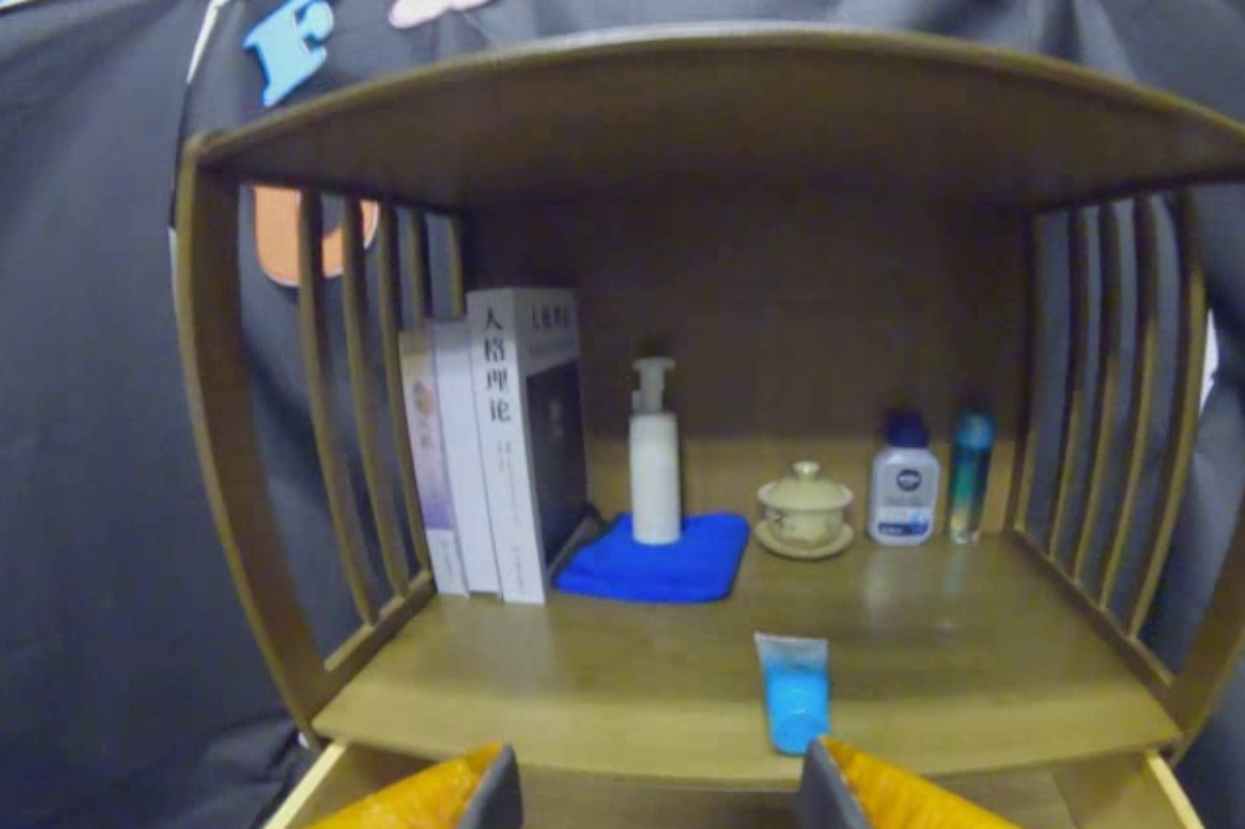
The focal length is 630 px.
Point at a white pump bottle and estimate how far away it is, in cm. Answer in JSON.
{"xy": [651, 425], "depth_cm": 53.9}
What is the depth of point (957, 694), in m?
0.334
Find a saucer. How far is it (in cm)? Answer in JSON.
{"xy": [763, 535], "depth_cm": 56.5}
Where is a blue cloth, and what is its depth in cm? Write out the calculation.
Pixel: (618, 570)
Opposite edges: (572, 558), (740, 558)
Apparent span = 740 − 572 = 168 px
True span ≈ 13.8 cm
Distance from the camera = focal length × true span ÷ apparent span = 630 × 13.8 ÷ 168 = 51.8 cm
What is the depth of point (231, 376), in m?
0.256
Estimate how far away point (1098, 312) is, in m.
0.376
